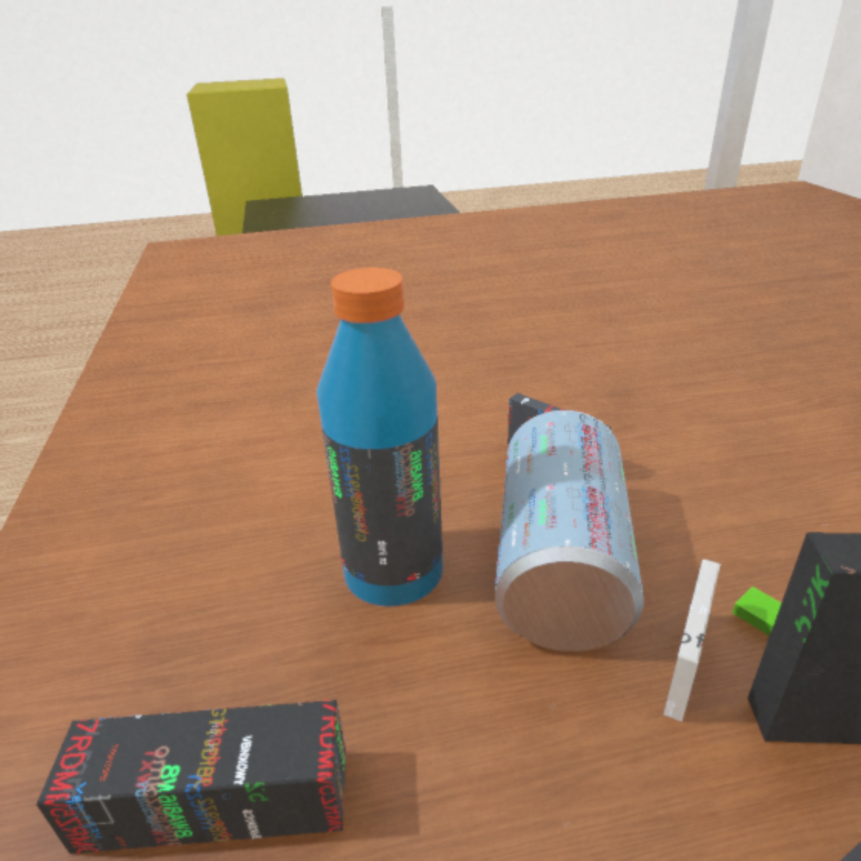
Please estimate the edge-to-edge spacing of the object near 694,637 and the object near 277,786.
around 13.7 centimetres
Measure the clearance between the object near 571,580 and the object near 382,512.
around 3.1 centimetres
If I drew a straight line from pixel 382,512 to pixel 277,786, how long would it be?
around 12.1 centimetres
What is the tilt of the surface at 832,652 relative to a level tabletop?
around 90°
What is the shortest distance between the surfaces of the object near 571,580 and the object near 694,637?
around 1.9 centimetres
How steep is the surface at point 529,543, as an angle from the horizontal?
around 34°
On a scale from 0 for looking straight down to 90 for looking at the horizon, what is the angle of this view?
around 57°
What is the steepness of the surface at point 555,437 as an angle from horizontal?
around 12°
